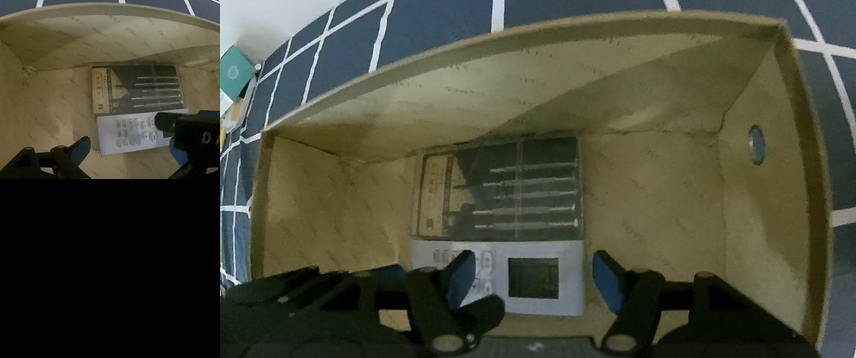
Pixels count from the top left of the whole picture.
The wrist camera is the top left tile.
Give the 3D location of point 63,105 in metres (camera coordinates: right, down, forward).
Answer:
(-0.059, 0.019, 0.185)

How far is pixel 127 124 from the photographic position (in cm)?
16.5

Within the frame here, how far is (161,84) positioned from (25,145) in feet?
0.66

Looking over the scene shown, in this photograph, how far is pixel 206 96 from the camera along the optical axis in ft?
0.69

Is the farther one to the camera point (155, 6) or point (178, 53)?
point (155, 6)

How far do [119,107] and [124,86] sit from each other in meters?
0.03

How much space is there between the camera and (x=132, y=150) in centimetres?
15.6

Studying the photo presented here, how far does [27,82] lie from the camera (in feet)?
0.61

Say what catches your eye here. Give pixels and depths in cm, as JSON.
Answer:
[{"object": "open cardboard box", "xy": [44, 97], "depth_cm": 18.5}, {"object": "white remote control", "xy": [132, 134], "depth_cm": 16.2}]

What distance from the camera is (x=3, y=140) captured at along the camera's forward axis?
0.390 feet

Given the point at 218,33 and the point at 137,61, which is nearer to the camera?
the point at 218,33

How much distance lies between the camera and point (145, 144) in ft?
0.52

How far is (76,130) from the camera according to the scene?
0.18m

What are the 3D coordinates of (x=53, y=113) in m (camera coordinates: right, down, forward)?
(-0.072, 0.029, 0.181)

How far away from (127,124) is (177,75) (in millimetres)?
106

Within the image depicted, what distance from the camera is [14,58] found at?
148mm

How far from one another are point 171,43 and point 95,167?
17.3cm
